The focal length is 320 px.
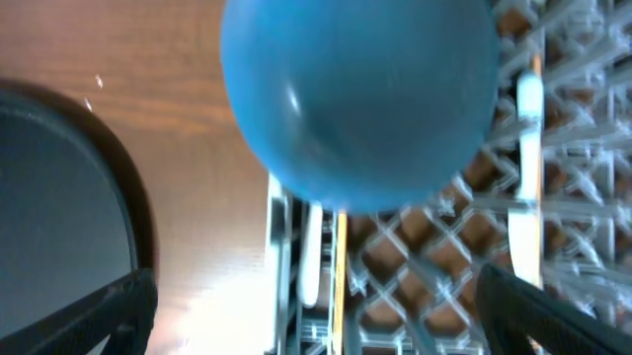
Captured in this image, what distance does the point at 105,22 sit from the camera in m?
0.324

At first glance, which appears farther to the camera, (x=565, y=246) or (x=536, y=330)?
(x=565, y=246)

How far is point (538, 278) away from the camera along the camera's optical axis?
0.865ft

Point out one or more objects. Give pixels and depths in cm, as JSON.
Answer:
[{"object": "dark blue bowl", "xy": [360, 99], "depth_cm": 16.3}, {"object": "white spoon", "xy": [311, 257], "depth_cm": 26.8}]

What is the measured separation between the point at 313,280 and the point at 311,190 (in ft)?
0.378

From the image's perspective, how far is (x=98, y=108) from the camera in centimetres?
32.0

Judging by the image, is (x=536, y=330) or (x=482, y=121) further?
(x=482, y=121)

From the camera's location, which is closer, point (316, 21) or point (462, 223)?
point (316, 21)

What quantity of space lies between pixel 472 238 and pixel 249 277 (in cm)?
20.5

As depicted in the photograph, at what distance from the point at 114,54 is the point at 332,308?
1.069 ft

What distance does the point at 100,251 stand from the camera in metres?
0.310

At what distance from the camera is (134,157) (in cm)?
31.5

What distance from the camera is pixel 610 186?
10.61 inches

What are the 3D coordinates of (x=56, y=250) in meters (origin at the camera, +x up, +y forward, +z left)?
(-0.074, 0.314, 0.254)

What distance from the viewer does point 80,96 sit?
1.058 ft

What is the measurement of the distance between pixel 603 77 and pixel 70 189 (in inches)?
19.68

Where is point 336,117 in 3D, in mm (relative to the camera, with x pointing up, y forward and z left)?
(29, 159, -11)

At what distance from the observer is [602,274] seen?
265 millimetres
